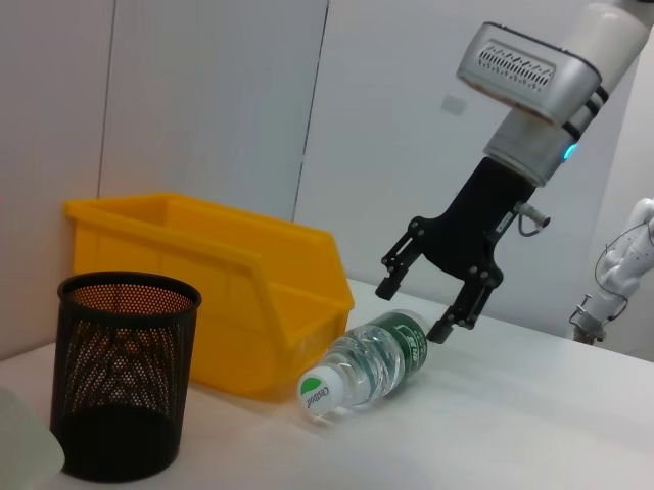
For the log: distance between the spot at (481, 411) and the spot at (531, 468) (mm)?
about 82 millimeters
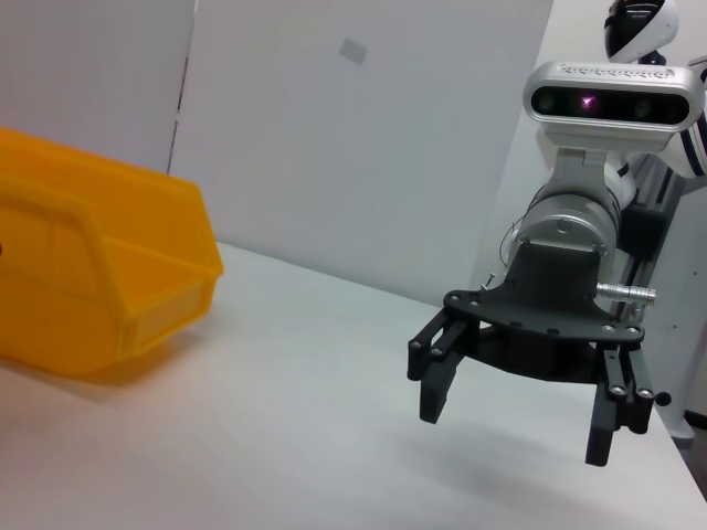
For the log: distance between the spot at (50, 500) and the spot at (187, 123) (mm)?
about 594 millimeters
